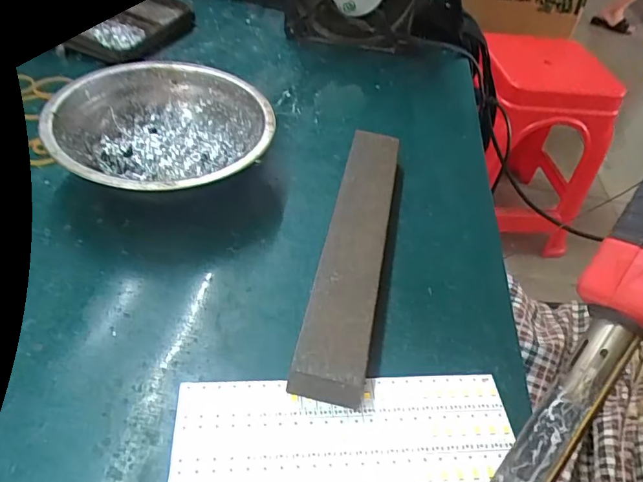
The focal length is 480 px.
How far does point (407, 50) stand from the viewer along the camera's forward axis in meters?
0.460

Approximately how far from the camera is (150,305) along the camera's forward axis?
0.237 m

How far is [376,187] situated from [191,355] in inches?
5.73

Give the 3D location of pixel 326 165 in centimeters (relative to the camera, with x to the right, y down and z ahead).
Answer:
(0.4, -5.2, 33.2)

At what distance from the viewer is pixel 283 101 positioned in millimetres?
382

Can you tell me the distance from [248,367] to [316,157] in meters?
0.169

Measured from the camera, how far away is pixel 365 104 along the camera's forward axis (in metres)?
0.393

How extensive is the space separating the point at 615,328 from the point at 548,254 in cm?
124.9

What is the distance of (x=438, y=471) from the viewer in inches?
7.66

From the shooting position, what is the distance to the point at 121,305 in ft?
0.770

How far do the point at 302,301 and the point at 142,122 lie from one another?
0.177 meters

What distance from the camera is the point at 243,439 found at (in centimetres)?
19.5

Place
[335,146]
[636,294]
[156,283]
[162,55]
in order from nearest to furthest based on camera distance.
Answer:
[636,294] → [156,283] → [335,146] → [162,55]

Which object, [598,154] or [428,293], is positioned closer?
[428,293]

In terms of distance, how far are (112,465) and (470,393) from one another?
0.506 feet

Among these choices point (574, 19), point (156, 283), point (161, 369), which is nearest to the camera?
point (161, 369)

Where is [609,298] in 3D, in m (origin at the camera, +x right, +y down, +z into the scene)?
(0.091, 0.018, 0.152)

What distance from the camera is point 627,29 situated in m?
2.344

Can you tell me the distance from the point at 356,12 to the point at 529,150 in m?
1.118

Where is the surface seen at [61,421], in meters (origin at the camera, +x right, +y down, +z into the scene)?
(-0.105, 0.073, 0.193)

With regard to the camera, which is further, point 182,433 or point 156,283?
point 156,283

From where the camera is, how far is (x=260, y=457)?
19.1 centimetres
